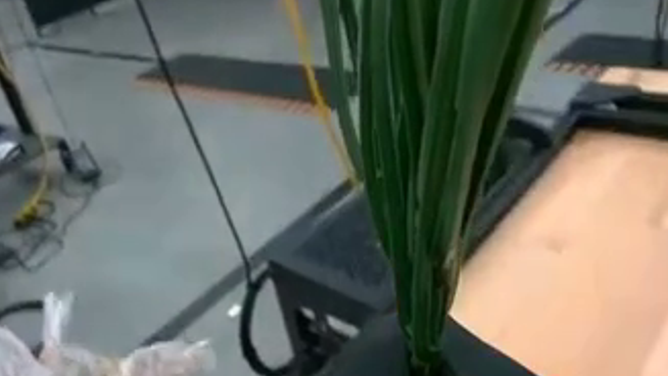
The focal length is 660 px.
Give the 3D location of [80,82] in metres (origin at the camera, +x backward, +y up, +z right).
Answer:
(-3.953, 0.607, -1.475)

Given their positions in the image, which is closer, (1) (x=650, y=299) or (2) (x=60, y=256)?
(1) (x=650, y=299)

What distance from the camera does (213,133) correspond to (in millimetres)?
3035

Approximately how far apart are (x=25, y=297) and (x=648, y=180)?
2.018m

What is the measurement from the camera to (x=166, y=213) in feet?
8.074

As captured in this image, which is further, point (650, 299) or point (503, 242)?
point (503, 242)

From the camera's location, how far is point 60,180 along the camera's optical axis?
284.7 centimetres

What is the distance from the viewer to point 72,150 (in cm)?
291.2

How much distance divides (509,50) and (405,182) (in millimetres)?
22

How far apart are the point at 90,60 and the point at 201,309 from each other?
9.588ft

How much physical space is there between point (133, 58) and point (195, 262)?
2.457m

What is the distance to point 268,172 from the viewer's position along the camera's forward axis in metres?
2.610

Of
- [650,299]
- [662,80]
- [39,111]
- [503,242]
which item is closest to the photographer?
[650,299]

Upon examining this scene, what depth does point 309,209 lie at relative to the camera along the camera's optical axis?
2327 mm

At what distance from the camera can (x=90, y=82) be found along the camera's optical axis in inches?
154.54

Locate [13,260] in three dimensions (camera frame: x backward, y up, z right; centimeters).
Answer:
(-233.1, -25.6, -112.4)

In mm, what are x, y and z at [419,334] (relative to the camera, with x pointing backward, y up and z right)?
(-91, -20, 12)

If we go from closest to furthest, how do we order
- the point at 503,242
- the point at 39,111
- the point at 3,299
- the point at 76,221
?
the point at 503,242
the point at 3,299
the point at 76,221
the point at 39,111

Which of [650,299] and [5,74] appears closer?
[650,299]

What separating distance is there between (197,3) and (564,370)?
5.143m

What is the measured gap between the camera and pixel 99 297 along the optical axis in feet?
6.771

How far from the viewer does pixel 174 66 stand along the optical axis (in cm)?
395.7
